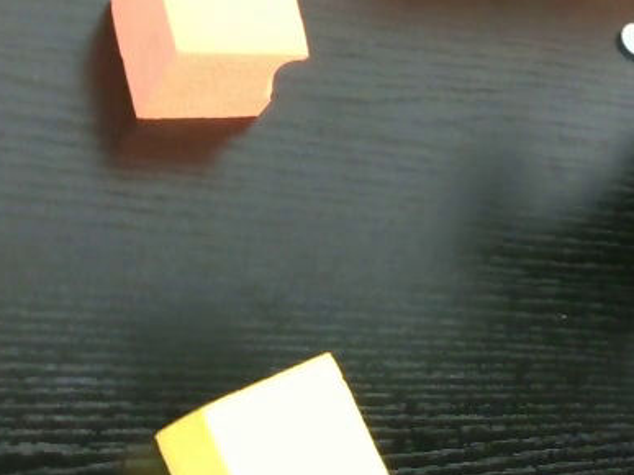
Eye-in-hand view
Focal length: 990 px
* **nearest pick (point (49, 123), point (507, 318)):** Point (49, 123).
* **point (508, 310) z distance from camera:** 31 cm.
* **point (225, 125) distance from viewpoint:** 29 cm.
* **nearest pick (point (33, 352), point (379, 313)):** Point (33, 352).
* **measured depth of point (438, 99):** 33 cm.
